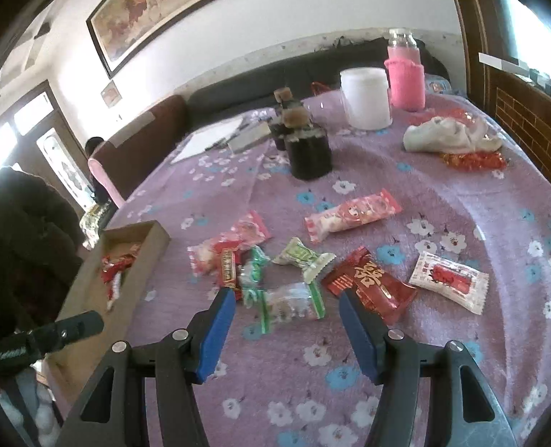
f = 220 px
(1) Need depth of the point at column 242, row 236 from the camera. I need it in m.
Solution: I'd say 0.23m.
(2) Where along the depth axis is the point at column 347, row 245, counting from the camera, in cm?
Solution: 20cm from the camera.
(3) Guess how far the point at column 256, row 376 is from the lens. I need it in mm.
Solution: About 142mm.
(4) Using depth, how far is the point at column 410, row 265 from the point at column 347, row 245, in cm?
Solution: Estimated: 6cm.
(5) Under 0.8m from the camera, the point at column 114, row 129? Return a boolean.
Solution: False
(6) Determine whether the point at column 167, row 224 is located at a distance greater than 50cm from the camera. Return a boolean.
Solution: False
